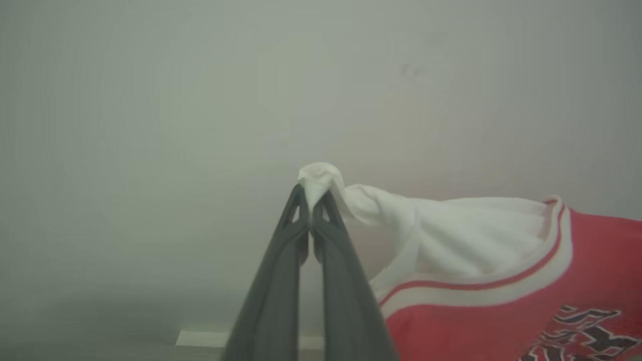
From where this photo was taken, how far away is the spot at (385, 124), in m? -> 0.251 meters
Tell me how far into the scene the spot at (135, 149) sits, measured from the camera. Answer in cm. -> 27.5 centimeters
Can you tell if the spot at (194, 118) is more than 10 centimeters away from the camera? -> yep
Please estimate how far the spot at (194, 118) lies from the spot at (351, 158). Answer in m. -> 0.169 meters
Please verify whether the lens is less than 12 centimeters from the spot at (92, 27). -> nope
